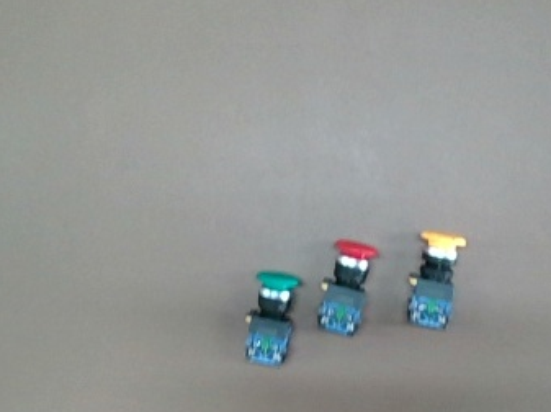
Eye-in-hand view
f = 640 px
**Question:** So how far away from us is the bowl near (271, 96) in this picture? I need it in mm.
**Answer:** I can't answer that: there isn't a bowl in the photo.

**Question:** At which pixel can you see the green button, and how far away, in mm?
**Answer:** (270, 319), 539 mm

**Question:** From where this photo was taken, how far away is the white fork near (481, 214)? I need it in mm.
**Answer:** This image doesn't seem to have a white fork in it.

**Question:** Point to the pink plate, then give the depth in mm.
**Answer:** The camera can't see the pink plate from here.

